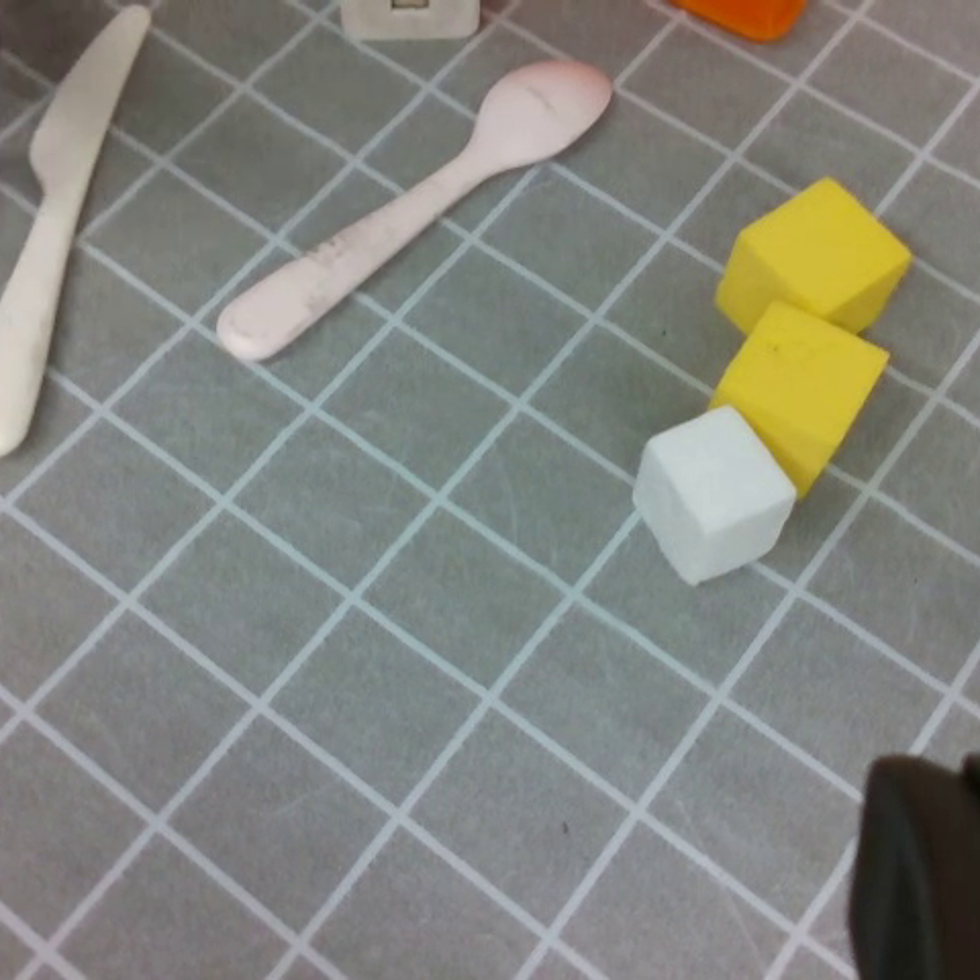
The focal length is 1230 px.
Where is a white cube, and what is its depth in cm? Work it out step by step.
Location: (715, 499)
Opposite edges: (652, 530), (773, 457)
Apparent span = sqrt((773 - 652)**2 + (530 - 457)**2) = 141 px
Real span ~ 4.1 cm
Distance = focal length * real span / apparent span = 1230 * 4.1 / 141 = 35.8 cm
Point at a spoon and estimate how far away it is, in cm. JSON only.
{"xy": [533, 113], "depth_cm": 41.4}
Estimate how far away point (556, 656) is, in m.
0.35
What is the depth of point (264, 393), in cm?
37.7
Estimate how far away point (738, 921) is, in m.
0.33
